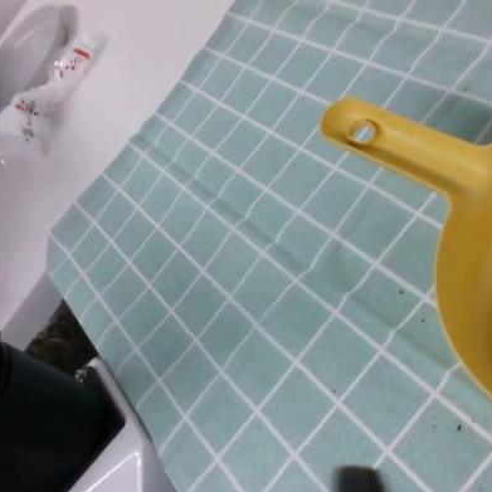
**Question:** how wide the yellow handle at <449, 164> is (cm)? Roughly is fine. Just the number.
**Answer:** 3

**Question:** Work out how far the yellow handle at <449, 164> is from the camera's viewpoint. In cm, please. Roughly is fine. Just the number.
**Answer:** 42

